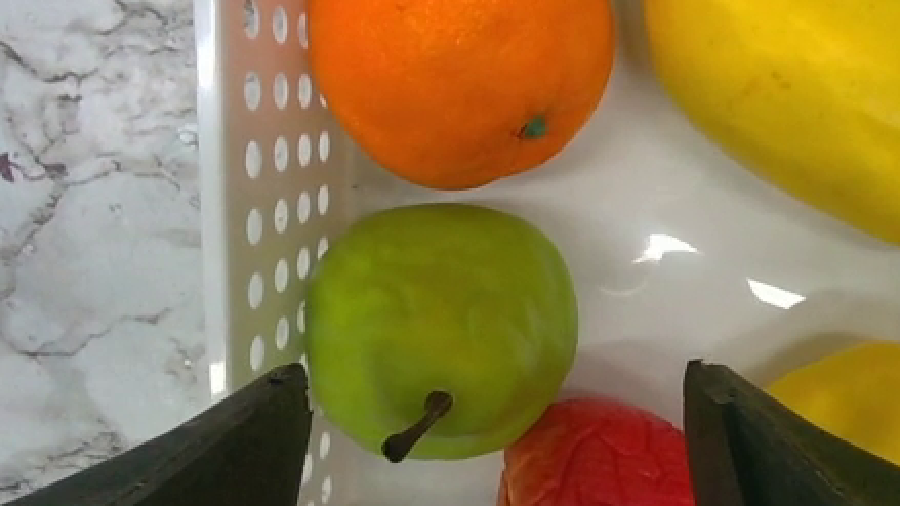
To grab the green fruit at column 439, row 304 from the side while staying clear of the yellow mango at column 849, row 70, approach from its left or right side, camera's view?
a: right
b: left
b
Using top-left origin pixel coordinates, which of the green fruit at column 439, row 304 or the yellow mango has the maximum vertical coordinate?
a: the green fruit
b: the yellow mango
a
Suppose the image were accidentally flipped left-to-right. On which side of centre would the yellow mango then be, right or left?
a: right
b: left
b
